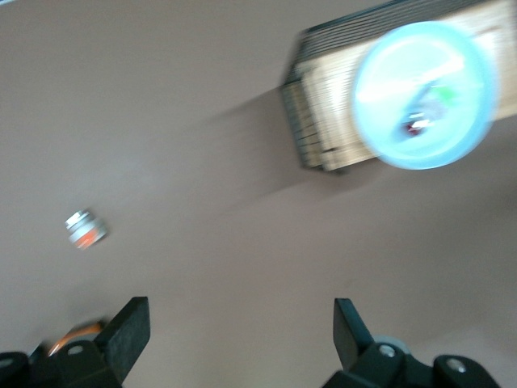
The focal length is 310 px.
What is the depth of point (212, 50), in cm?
55.5
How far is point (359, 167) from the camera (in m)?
0.589
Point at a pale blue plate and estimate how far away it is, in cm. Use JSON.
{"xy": [418, 56], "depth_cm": 40.8}
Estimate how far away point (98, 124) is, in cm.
56.9
